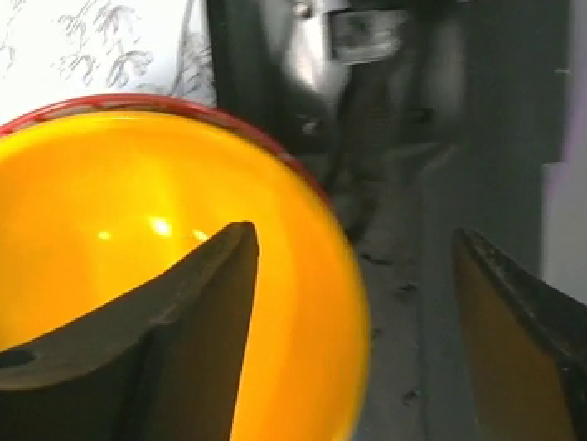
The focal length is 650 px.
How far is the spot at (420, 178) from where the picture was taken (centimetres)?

Its depth is about 24.1 cm.

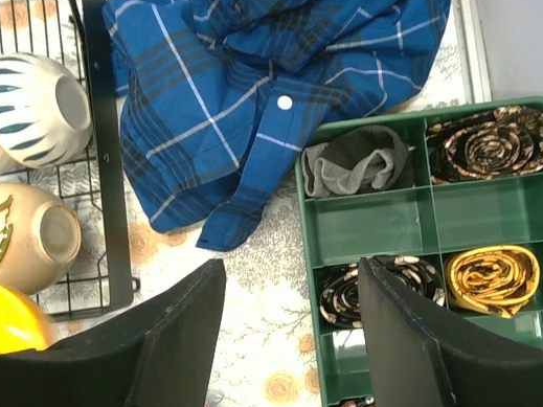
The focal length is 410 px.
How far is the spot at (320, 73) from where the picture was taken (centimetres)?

Its depth is about 42.4 cm.

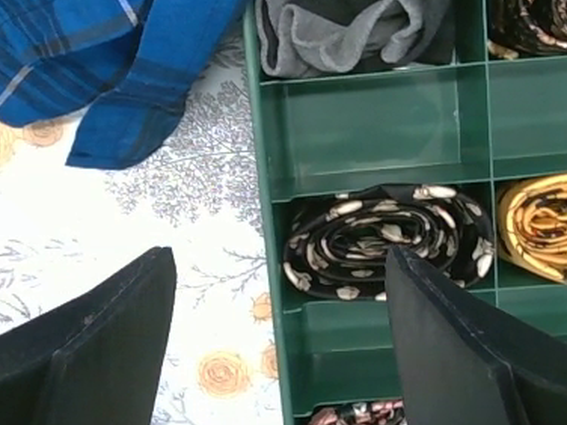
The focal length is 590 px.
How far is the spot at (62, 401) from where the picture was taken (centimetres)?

Its depth is about 7.7 cm.

